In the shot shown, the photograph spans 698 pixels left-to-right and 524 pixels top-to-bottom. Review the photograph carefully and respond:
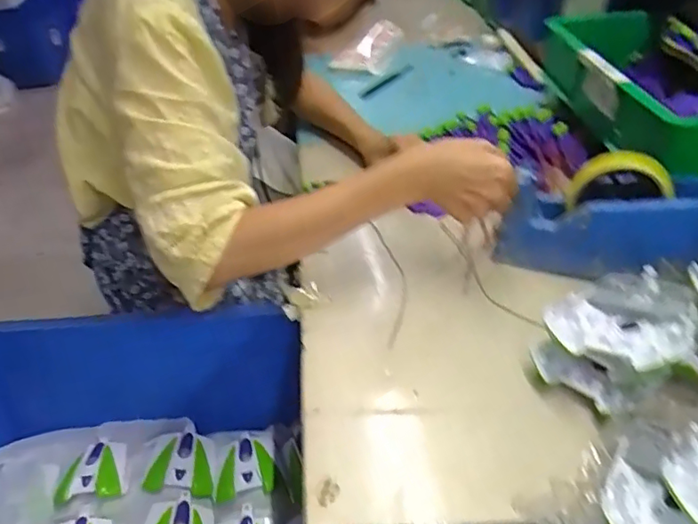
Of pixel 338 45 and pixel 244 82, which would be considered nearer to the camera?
pixel 244 82

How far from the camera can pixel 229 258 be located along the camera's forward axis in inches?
20.25

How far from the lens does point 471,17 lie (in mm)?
1511

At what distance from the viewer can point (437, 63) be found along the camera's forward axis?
114.6 centimetres

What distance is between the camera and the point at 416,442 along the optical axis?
45.2 centimetres

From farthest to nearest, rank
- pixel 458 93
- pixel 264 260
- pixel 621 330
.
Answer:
1. pixel 458 93
2. pixel 264 260
3. pixel 621 330

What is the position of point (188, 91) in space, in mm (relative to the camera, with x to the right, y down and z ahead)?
(-157, -165, 538)

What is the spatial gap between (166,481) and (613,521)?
1.732 feet

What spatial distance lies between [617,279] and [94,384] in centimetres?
62.6

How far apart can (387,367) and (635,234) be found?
0.911 feet

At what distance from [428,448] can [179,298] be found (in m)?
0.426

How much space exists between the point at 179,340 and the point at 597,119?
0.608 meters

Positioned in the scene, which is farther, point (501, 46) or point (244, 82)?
point (501, 46)

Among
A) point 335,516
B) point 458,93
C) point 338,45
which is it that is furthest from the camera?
point 338,45

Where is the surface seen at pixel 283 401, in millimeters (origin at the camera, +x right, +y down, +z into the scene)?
(-92, 194, 739)

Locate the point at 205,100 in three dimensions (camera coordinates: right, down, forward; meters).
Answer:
(-0.144, -0.158, 0.549)

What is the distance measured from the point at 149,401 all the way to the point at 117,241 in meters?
0.225

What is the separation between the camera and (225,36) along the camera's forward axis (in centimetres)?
65.4

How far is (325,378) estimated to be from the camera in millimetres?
507

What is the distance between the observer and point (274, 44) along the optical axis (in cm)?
75.4

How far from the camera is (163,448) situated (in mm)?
721

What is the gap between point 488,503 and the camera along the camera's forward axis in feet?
1.331

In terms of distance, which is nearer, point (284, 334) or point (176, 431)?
point (284, 334)
